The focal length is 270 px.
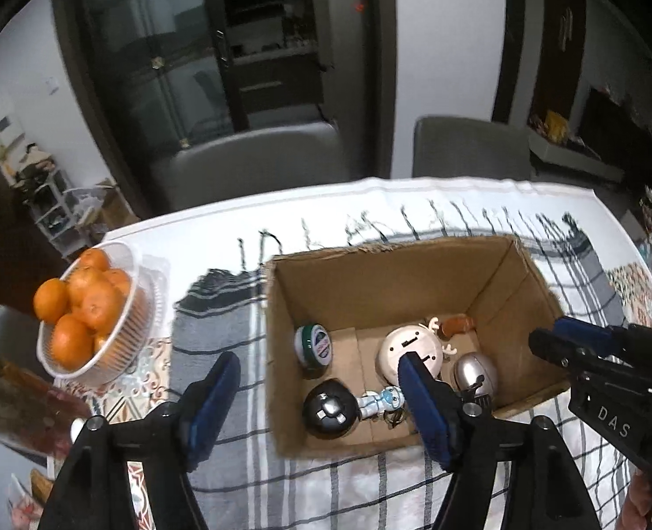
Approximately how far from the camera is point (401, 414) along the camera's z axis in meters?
0.246

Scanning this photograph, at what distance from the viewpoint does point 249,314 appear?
35.2cm

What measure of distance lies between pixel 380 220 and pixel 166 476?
448mm

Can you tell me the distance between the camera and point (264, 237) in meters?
0.446

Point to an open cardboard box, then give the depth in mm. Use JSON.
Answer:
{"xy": [379, 277], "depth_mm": 243}

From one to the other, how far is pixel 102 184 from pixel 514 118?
11.508ft

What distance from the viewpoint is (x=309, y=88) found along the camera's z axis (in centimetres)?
133.9

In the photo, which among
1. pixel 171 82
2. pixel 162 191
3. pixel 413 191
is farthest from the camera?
pixel 162 191

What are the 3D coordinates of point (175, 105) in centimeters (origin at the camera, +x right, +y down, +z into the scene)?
(-75.8, -83.9, 106.1)

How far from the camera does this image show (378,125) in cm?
124.9

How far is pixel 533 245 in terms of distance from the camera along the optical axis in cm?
40.5

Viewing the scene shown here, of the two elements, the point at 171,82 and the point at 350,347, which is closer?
the point at 350,347

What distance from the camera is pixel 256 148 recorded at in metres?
0.494

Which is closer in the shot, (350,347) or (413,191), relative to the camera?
(350,347)

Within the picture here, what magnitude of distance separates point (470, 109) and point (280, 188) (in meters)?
1.266

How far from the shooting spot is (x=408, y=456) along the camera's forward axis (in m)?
0.227

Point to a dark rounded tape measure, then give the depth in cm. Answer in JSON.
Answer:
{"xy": [328, 408], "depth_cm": 22.2}

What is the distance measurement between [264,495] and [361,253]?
0.883ft

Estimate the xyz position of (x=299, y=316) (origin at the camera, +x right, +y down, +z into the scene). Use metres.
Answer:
(-0.028, 0.054, 0.280)

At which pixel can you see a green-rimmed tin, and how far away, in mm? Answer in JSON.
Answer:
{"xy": [315, 346], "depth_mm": 259}
